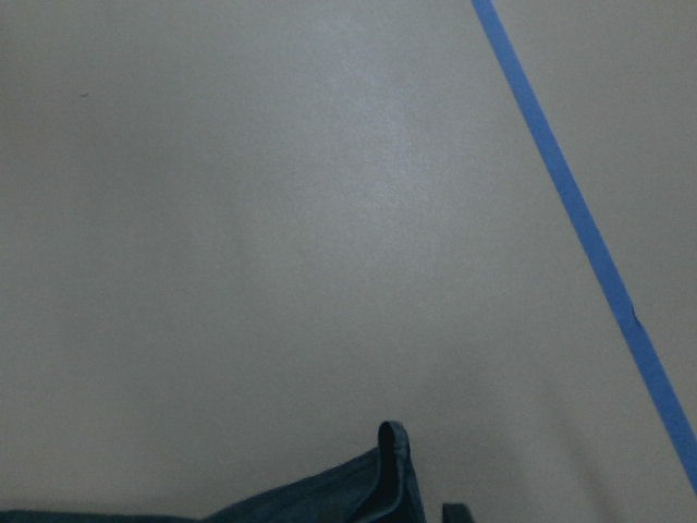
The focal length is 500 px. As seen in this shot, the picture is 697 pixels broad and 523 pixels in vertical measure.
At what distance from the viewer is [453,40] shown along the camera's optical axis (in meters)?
0.266

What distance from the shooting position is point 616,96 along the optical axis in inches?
9.91

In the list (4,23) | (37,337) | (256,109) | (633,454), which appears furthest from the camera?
(4,23)

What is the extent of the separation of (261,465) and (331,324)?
0.214 feet

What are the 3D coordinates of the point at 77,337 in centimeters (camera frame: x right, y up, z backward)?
(-12.3, -3.5, -22.8)

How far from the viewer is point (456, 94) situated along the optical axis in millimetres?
256

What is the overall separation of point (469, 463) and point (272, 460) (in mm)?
81

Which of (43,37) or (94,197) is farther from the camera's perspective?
(43,37)

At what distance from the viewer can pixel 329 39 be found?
269mm

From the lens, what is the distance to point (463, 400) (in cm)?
21.3

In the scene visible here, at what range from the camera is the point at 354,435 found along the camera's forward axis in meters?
0.211

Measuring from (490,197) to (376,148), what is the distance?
6.0 cm

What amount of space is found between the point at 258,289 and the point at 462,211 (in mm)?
102

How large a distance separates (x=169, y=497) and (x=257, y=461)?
0.126 ft

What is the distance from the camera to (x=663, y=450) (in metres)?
0.204

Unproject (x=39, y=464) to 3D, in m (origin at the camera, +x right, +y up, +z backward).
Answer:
(-0.131, -0.087, -0.212)

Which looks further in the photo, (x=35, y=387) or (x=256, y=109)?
(x=256, y=109)

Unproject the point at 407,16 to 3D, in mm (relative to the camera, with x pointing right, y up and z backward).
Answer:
(31, 131, -271)

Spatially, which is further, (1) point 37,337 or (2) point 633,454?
(1) point 37,337

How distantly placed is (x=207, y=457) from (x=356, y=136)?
0.533 ft

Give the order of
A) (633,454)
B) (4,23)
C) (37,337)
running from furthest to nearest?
(4,23), (37,337), (633,454)

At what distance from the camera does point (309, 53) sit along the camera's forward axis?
0.877 ft

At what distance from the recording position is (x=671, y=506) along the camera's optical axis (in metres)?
0.198
